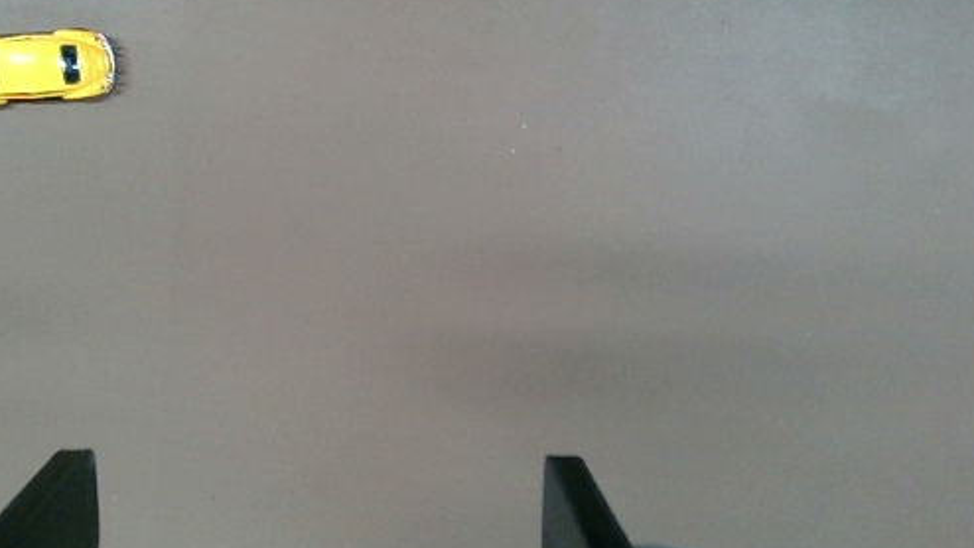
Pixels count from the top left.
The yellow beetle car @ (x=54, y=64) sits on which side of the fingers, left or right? left
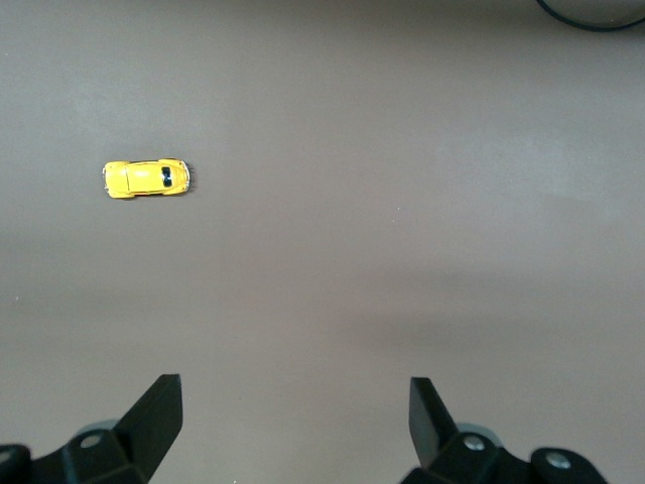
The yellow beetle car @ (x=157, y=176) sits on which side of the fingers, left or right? left
